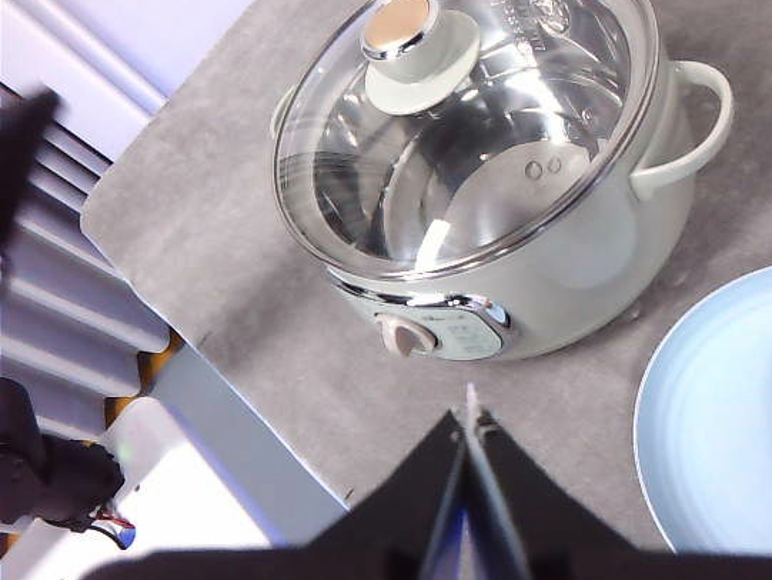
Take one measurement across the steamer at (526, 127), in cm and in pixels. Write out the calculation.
Real span ≈ 22.4 cm
Edge pixels: (344, 294), (653, 12)
Apparent span = √((653 - 344)² + (294 - 12)²) = 418 px
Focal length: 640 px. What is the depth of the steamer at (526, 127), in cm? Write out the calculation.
Distance from the camera = focal length · real span / apparent span = 640 · 22.4 / 418 = 34.3 cm
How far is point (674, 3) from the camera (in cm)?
51.5
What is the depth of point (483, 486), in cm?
10.0
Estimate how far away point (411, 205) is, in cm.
47.5
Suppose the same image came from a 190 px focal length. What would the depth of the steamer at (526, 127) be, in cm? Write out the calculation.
Distance from the camera = focal length · real span / apparent span = 190 · 22.4 / 418 = 10.2 cm
